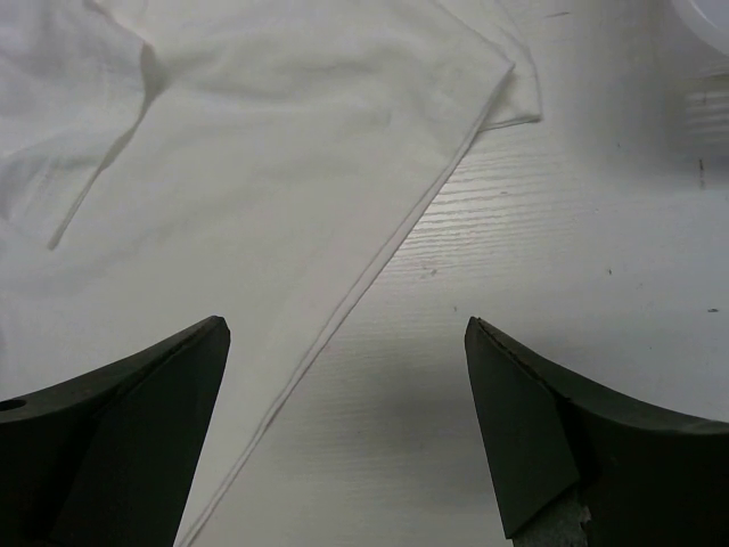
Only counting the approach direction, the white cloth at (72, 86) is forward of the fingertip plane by 20.3 centimeters.
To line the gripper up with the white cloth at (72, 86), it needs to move 19.0 centimeters to the left.
